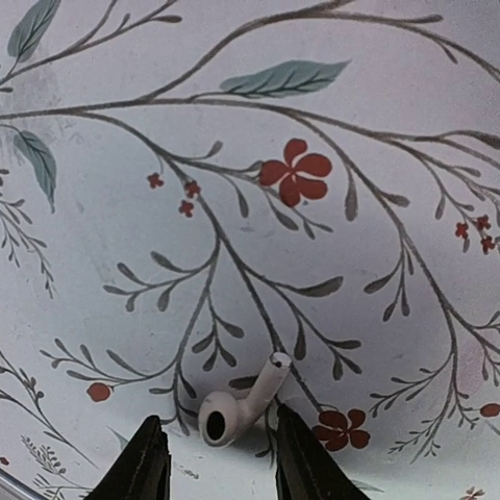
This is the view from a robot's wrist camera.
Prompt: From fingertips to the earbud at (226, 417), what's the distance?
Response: Estimated at 0.3 in.

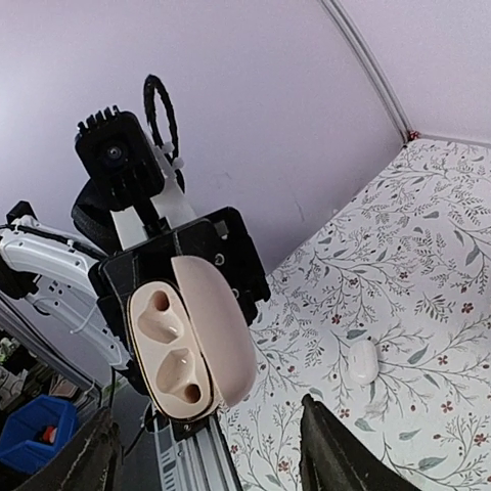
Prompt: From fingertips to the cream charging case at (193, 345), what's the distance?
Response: Estimated at 0.9 in.

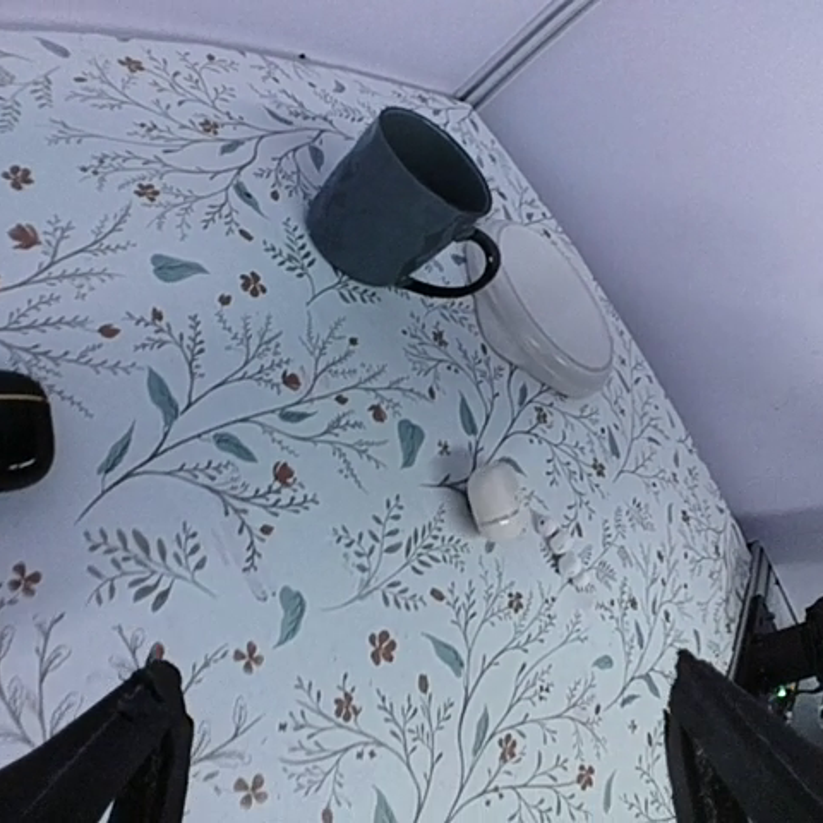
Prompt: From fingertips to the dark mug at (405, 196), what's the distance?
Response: Estimated at 10.8 in.

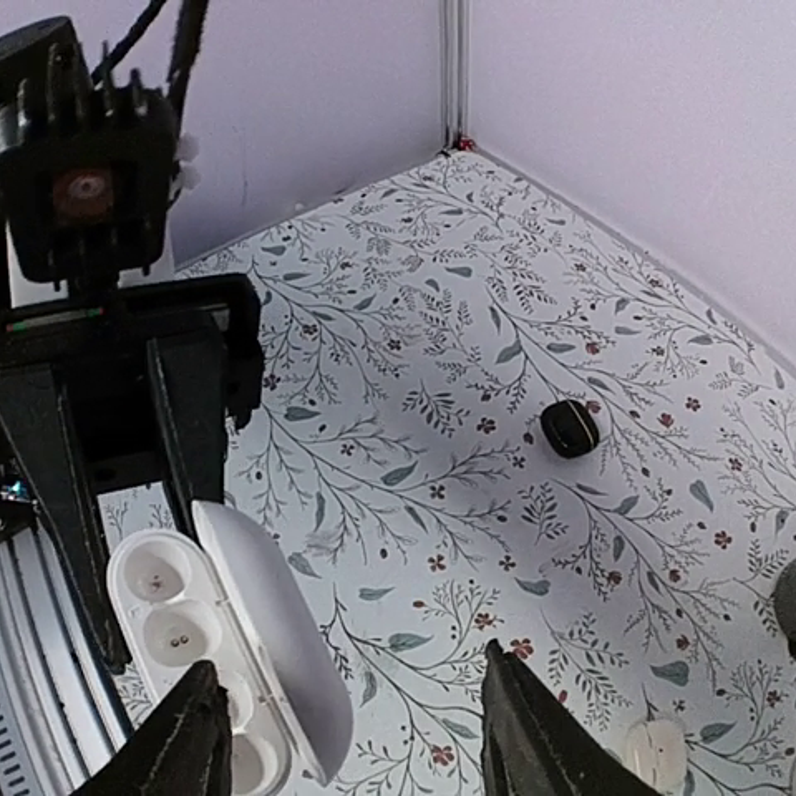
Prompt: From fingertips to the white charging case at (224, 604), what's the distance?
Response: Estimated at 1.3 in.

